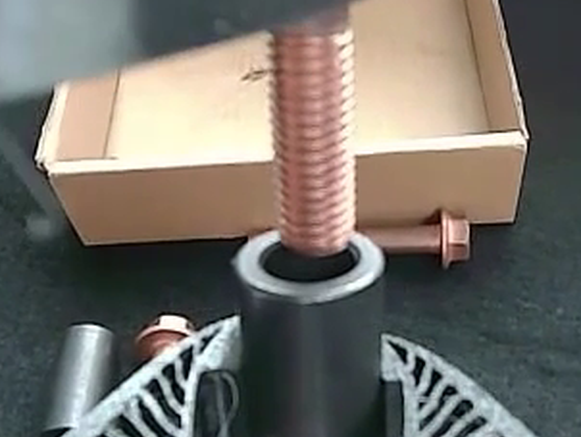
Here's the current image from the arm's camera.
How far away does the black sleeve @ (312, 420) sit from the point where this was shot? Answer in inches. About 4.5 inches.
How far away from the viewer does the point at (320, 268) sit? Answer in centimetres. About 11.1 centimetres from the camera.
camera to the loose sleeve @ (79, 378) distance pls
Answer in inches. The depth is 10.7 inches.
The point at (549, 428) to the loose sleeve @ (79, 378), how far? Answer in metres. roughly 0.143 metres
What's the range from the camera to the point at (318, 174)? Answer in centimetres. The point at (318, 174) sits about 10.2 centimetres away.
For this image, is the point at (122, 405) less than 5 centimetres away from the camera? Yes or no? no
